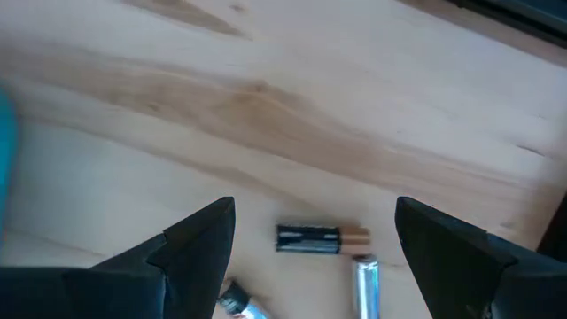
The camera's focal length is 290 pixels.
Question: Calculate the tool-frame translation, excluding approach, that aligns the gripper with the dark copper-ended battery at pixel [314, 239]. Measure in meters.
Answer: It's 0.003 meters right and 0.033 meters down.

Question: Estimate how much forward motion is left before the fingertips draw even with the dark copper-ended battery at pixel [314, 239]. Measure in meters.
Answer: About 0.028 meters along the axis.

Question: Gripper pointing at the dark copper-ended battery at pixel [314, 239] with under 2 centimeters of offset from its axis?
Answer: No

